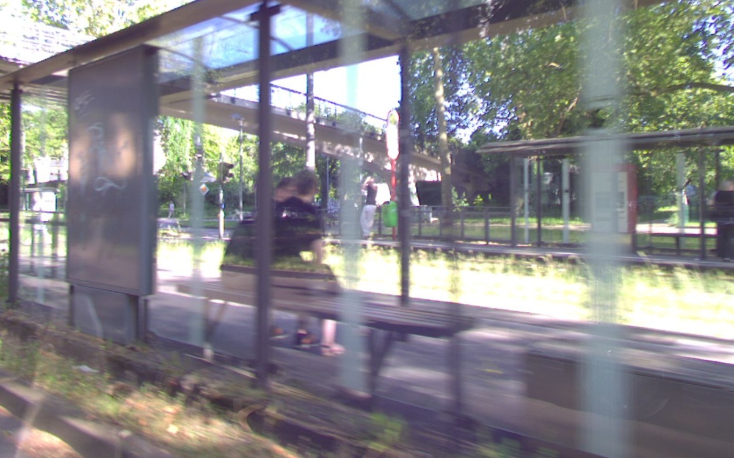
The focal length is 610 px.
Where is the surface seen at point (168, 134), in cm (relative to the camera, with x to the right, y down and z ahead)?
(-153, -70, 459)

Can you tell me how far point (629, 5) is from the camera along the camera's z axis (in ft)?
7.44

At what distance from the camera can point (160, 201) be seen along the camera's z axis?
4.56 m

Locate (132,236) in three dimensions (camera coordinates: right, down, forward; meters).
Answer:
(-1.77, 0.06, 4.56)

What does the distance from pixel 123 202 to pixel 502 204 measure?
1578 inches

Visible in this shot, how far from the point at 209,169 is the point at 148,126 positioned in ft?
2.58

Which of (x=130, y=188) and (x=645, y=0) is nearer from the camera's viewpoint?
(x=645, y=0)

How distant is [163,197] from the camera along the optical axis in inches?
182

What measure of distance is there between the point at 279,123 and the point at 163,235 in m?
1.71

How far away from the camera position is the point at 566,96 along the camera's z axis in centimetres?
2287

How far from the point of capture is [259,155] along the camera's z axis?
361cm

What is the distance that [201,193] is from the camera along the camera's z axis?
4.08 metres

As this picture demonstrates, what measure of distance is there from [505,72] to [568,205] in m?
9.35

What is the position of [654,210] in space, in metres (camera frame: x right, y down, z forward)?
(1.06, -0.07, 2.29)

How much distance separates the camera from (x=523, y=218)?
124 feet

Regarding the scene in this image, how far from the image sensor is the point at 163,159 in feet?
14.5

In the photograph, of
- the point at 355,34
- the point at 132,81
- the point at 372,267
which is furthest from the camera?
the point at 372,267

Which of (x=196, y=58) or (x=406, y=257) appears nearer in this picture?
(x=196, y=58)

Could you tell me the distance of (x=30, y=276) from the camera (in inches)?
326

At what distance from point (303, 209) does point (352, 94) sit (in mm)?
931

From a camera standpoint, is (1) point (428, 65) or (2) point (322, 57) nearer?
(1) point (428, 65)

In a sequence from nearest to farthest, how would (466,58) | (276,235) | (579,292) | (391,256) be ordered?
(466,58) < (276,235) < (579,292) < (391,256)

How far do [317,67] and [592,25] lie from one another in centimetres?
361
